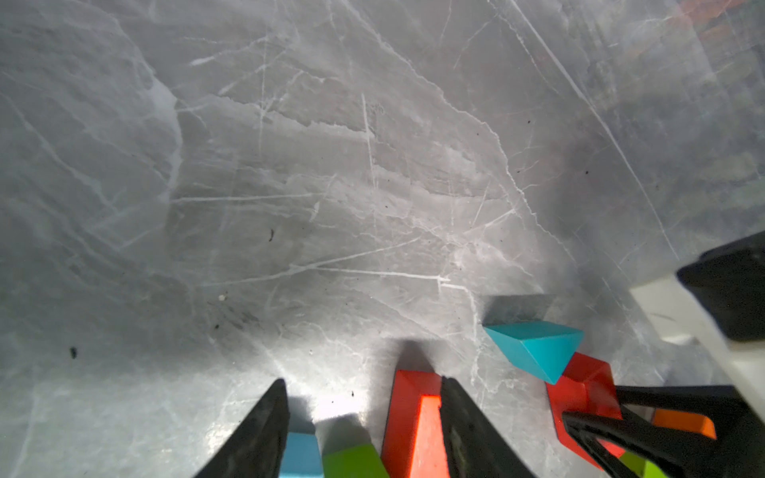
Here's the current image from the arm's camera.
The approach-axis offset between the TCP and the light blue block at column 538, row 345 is 0.051 m.
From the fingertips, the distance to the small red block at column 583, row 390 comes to 0.159 m.
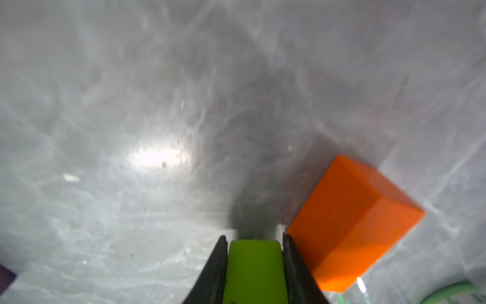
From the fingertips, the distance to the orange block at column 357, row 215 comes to 0.057 m.
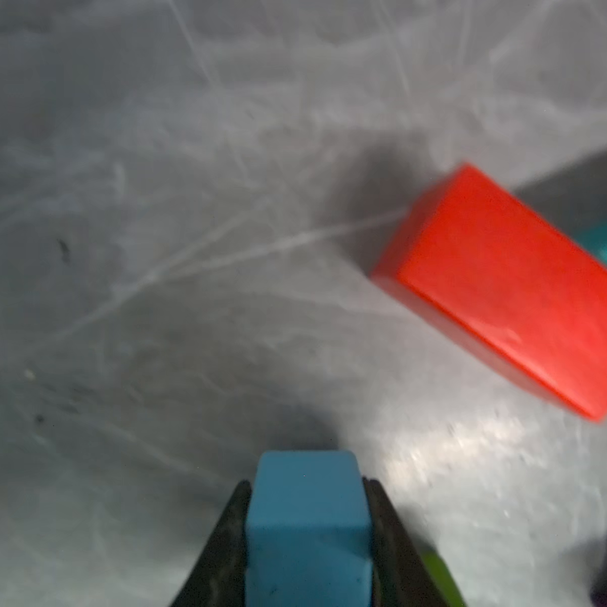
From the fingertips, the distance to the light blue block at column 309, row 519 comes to 0.024 m.
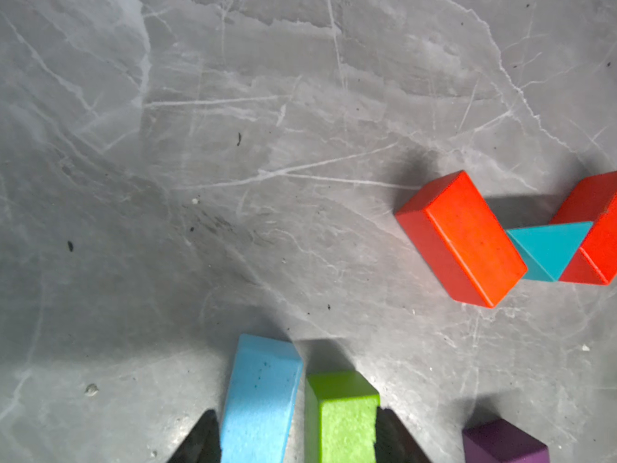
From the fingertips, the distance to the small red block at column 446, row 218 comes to 0.105 m.
